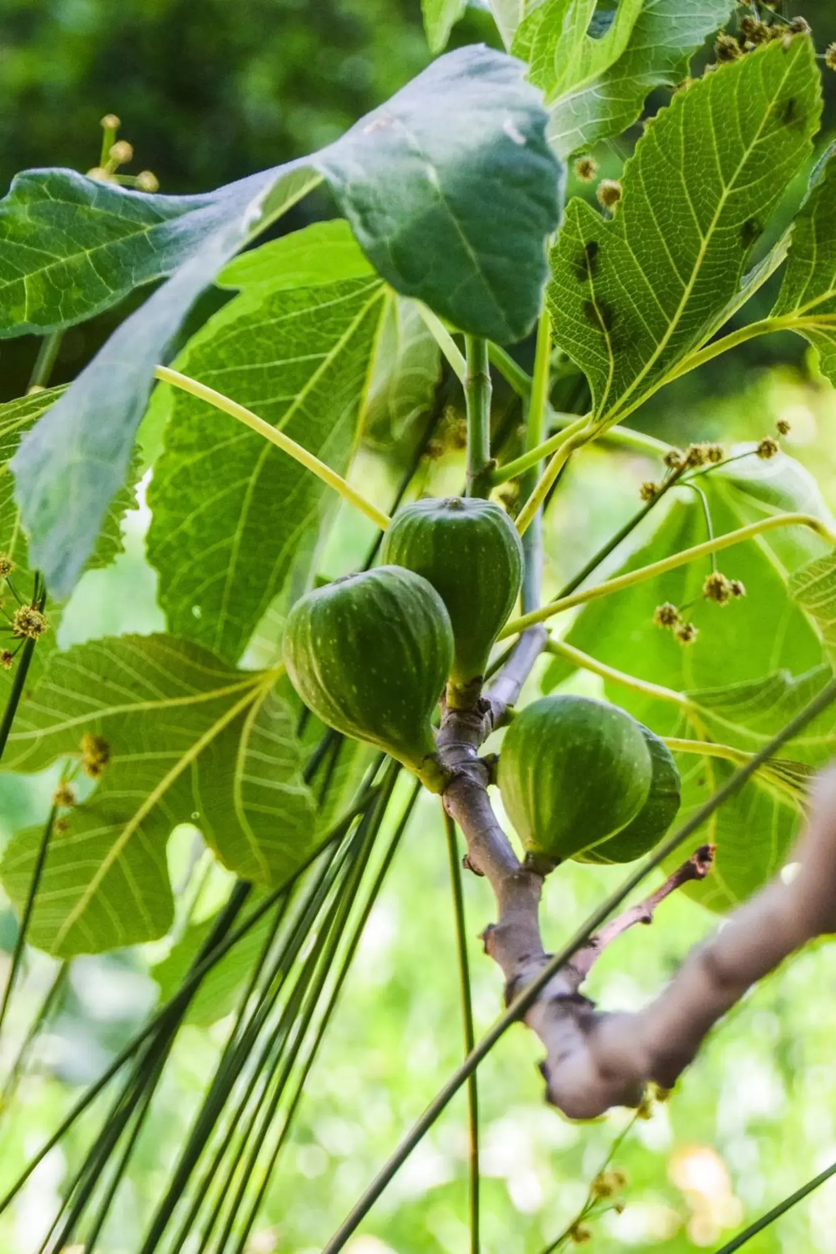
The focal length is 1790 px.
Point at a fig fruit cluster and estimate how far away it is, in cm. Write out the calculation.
Location: (446, 651)
Opposite edges: (349, 576), (653, 843)
Apparent size = √((653 - 349)² + (843 - 576)²) = 405 px
True size ≈ 8.3 cm
Depth = focal length · true size / apparent size = 1790 · 8.3 / 405 = 36.7 cm
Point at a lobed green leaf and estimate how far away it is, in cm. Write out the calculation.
Location: (683, 224)
Opposite edges: (593, 411), (800, 39)
Apparent size = √((800 - 593)² + (411 - 39)²) = 426 px
True size ≈ 9.3 cm
Depth = focal length · true size / apparent size = 1790 · 9.3 / 426 = 39.1 cm
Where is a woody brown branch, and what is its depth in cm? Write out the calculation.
Location: (524, 882)
Opposite edges: (479, 705), (630, 1104)
Apparent size = √((630 - 479)² + (1104 - 705)²) = 427 px
True size ≈ 8.0 cm
Depth = focal length · true size / apparent size = 1790 · 8.0 / 427 = 33.5 cm
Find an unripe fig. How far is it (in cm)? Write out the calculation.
Location: (375, 661)
Opposite edges: (342, 578), (432, 789)
Apparent size = √((432 - 342)² + (789 - 578)²) = 229 px
True size ≈ 4.6 cm
Depth = focal length · true size / apparent size = 1790 · 4.6 / 229 = 36.0 cm
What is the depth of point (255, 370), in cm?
50.1
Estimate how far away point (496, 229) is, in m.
0.306
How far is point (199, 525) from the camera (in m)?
0.505
